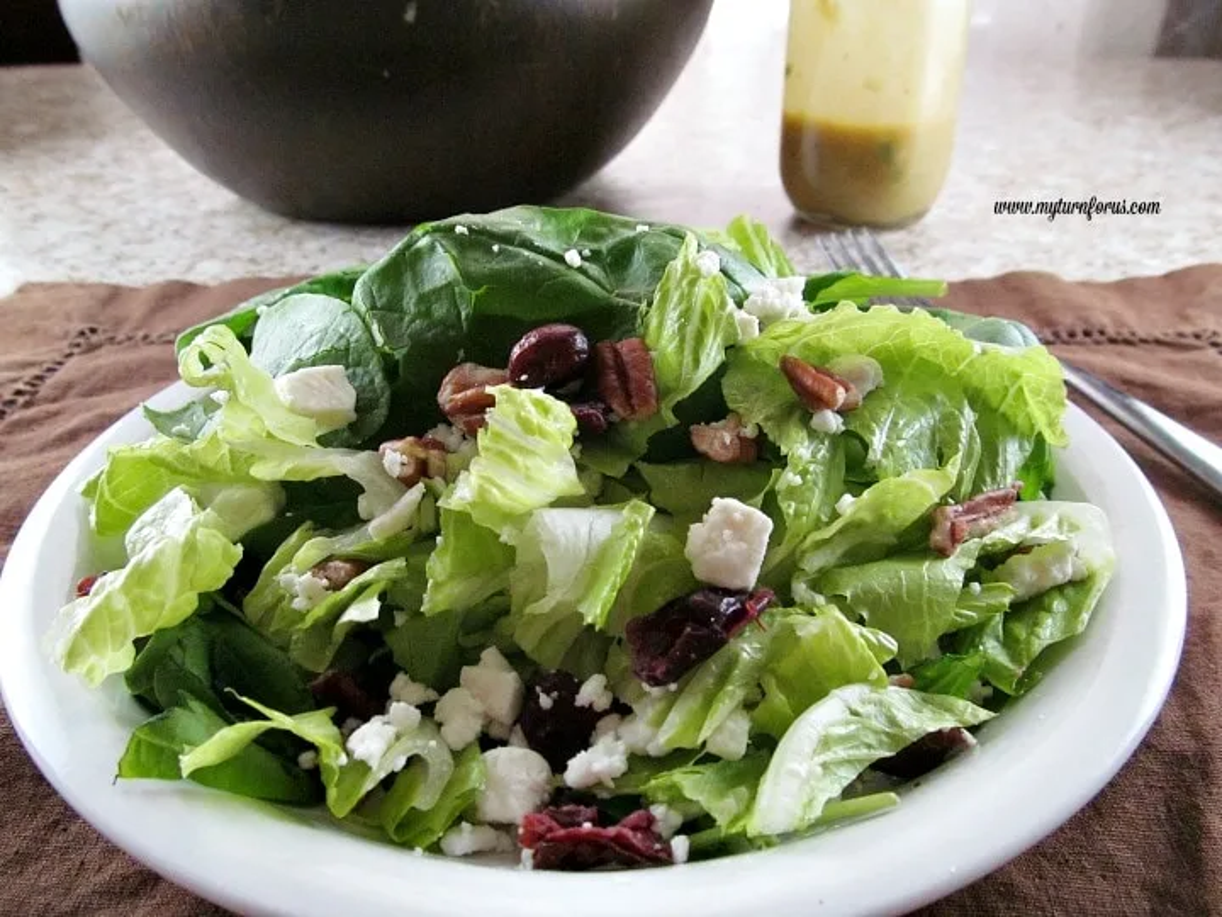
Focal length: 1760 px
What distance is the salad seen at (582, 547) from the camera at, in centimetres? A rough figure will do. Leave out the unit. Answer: 31
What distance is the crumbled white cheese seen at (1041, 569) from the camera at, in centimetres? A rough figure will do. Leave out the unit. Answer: 32
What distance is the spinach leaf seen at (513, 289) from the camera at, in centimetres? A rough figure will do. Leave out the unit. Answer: 34
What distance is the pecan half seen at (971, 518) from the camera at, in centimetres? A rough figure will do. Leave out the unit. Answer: 33
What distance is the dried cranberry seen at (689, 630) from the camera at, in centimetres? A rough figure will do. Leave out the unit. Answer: 30
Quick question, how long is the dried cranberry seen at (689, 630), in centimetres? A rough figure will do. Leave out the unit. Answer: 3
